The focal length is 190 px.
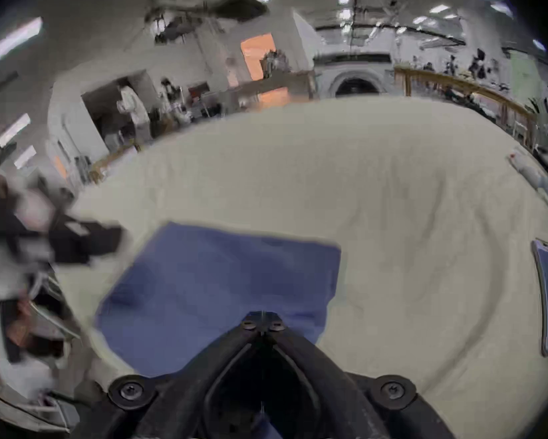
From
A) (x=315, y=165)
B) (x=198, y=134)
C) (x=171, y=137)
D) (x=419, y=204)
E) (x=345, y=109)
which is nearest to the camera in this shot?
(x=419, y=204)

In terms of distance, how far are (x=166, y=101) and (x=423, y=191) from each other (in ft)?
14.172

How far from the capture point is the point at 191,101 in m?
4.513

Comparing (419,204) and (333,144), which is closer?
(419,204)

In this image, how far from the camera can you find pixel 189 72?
167.24 inches

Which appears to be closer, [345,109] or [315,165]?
[315,165]

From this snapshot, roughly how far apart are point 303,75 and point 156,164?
1.324m

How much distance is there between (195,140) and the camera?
0.676 metres

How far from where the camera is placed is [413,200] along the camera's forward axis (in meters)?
0.196

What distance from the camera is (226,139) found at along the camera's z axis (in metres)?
0.551

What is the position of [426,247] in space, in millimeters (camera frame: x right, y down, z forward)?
(155, 25, 150)

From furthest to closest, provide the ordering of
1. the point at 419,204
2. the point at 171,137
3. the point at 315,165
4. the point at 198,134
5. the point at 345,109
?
1. the point at 171,137
2. the point at 198,134
3. the point at 345,109
4. the point at 315,165
5. the point at 419,204

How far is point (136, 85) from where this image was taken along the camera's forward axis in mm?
3451

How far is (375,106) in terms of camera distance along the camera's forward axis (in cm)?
55.8

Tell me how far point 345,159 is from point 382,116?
0.314 metres

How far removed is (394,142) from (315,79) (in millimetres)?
1242

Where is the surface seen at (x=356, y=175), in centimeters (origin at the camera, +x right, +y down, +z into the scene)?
(12.3, -6.5, 26.0)

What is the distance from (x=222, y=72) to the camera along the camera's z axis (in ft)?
15.239

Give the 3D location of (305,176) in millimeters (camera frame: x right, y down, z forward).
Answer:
(49, -67, 287)

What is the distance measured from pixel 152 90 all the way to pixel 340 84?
5.020 meters

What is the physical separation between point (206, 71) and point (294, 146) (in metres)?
6.688

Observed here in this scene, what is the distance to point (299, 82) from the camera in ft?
4.264
